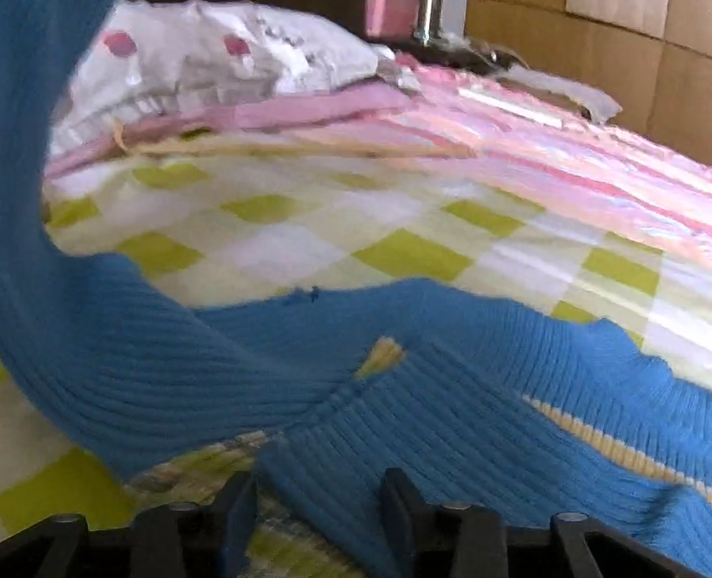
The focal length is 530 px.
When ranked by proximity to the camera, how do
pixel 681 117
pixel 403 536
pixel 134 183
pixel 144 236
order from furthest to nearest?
pixel 681 117
pixel 134 183
pixel 144 236
pixel 403 536

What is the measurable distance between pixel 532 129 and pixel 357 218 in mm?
596

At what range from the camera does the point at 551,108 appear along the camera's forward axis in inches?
41.49

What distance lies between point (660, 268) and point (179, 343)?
1.158 ft

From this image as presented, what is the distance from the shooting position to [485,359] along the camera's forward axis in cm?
21.7

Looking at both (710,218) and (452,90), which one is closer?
(710,218)

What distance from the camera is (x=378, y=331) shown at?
223 millimetres

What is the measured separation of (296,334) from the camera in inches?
8.60

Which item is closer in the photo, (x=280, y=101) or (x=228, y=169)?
(x=228, y=169)

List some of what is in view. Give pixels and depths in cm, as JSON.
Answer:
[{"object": "small sweater", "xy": [462, 404], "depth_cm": 17.8}, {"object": "green-and-white checked bedspread", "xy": [390, 247], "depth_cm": 32.2}]

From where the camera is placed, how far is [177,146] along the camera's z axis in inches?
19.07

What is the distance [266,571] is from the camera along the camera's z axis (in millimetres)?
132

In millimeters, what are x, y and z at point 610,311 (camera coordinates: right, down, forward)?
(151, 10, 292)

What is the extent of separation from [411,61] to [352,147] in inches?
29.04

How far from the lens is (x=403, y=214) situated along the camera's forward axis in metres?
0.371

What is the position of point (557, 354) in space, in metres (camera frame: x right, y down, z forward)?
(0.089, 0.027, 0.223)

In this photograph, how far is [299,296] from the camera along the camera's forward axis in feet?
0.797

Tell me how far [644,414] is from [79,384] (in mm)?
222
